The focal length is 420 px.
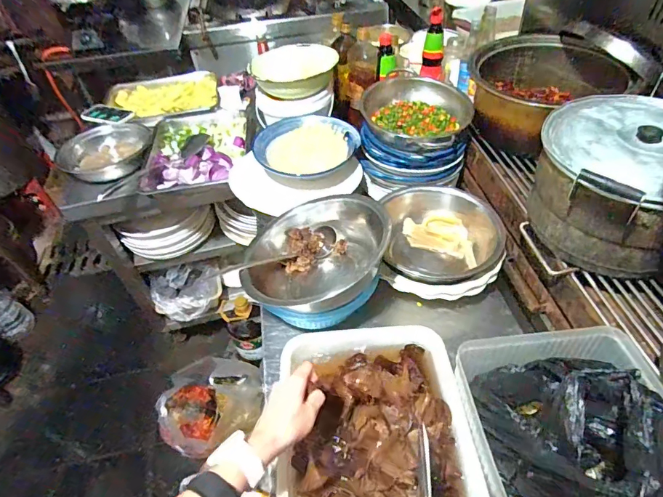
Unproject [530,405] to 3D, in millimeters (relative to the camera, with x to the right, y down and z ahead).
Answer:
(238, 188, 497)

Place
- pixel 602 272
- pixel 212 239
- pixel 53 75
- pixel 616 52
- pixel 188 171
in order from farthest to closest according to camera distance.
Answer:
pixel 53 75, pixel 212 239, pixel 188 171, pixel 616 52, pixel 602 272

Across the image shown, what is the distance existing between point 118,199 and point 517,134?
1.012 m

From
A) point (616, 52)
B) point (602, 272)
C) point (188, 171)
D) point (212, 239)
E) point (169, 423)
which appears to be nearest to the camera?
point (602, 272)

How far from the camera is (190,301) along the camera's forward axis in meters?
1.509

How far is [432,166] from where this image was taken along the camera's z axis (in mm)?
961

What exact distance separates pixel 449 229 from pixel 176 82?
118.2 cm

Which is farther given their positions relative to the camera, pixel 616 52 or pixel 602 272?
pixel 616 52

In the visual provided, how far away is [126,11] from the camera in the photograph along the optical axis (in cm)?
221.3

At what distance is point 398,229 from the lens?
957 millimetres

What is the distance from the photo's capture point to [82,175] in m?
1.251

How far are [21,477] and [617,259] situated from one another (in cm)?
190.8

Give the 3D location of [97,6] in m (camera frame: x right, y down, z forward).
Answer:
(-1.132, -1.169, 2.069)

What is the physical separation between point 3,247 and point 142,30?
132.7 centimetres

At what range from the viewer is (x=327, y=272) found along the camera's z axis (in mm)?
829

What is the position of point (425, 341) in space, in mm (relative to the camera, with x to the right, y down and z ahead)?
(157, 156, 696)

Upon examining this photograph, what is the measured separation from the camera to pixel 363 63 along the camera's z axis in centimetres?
117.0

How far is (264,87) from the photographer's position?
106.3cm

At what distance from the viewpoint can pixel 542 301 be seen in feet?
2.586

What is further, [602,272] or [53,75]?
[53,75]

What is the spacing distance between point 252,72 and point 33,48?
1964 millimetres

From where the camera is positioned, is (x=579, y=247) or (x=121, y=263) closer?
(x=579, y=247)

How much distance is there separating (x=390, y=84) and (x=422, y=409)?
73.9 cm
